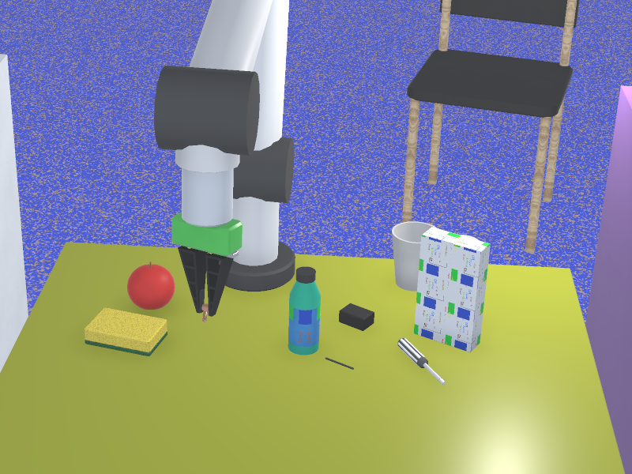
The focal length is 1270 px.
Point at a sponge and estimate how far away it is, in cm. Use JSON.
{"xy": [126, 332], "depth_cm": 194.6}
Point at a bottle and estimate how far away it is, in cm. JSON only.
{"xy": [304, 313], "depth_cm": 192.2}
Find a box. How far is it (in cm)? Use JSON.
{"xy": [451, 288], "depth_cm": 195.1}
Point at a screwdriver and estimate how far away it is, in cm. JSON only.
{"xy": [417, 357], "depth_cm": 193.3}
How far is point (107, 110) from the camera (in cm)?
471.1
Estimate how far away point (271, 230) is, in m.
2.119
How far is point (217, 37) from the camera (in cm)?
169.6
